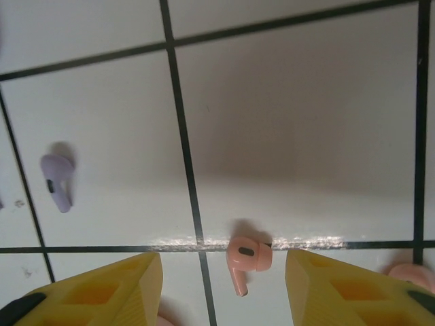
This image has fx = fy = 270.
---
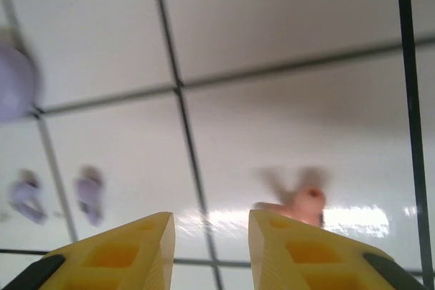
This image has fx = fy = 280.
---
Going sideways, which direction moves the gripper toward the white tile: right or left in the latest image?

left

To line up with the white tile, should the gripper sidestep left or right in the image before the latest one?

right

